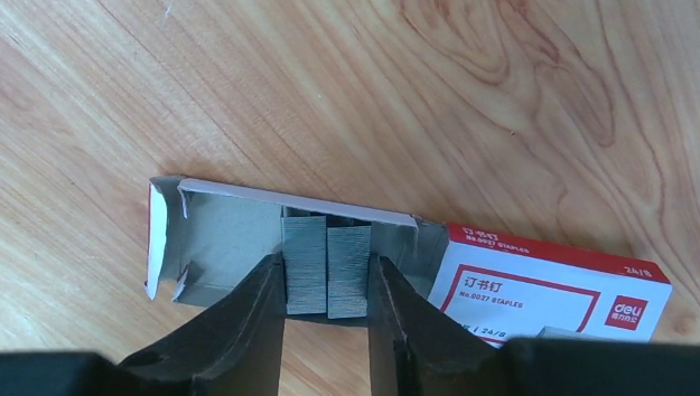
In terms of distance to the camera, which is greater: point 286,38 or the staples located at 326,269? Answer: It's the staples located at 326,269.
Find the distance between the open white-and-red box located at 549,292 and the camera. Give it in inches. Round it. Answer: About 5 inches from the camera.
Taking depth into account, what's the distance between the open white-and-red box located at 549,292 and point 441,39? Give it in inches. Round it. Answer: approx 3 inches
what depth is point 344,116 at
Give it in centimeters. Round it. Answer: Roughly 13 centimeters from the viewpoint.
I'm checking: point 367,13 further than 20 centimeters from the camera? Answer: No
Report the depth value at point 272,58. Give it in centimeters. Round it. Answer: I'd estimate 12 centimeters.
